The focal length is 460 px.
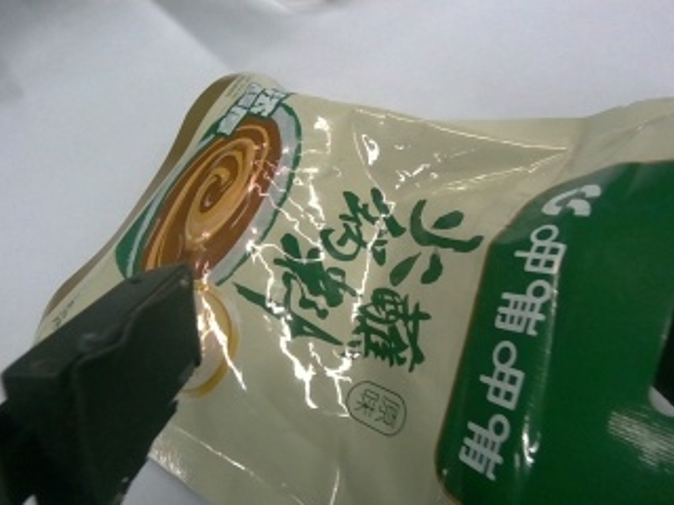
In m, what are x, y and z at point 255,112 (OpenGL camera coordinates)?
(-0.025, 0.044, -0.147)

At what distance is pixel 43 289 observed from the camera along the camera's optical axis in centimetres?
16.6

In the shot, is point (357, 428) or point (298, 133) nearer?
point (357, 428)

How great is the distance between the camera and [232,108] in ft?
0.494

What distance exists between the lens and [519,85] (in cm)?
15.1

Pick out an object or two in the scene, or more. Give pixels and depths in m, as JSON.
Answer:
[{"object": "pouch", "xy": [350, 306], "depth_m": 0.122}]

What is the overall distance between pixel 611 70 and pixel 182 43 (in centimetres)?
17.9

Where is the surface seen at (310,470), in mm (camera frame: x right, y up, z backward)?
(-6, -52, -111)

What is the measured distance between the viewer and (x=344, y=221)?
0.431 feet

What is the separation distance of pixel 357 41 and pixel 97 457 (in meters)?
0.169

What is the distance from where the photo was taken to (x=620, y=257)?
9.5 cm

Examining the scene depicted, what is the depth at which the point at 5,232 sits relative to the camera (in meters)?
0.185

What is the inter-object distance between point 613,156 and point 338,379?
0.324 ft

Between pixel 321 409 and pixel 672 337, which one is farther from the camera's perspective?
pixel 321 409

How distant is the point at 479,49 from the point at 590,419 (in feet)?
0.437

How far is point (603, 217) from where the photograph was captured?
10.2 centimetres

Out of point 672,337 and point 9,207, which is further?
point 9,207

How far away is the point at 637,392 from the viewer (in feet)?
0.270
